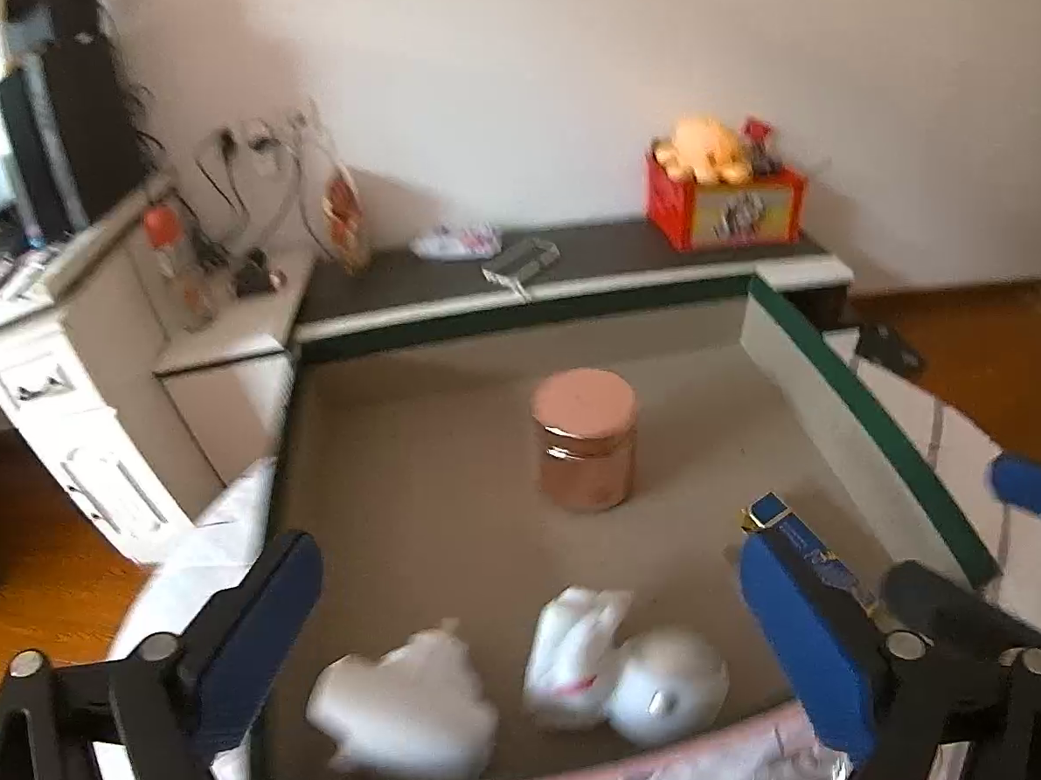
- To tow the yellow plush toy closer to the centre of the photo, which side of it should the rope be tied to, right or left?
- Left.
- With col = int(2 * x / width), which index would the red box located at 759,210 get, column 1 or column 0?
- Column 1.
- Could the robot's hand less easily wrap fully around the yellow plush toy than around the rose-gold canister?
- Yes.
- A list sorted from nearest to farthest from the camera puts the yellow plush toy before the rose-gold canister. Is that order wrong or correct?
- Wrong.
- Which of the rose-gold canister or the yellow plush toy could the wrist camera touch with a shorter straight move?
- The rose-gold canister.
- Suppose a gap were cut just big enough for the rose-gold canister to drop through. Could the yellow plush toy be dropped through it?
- No.
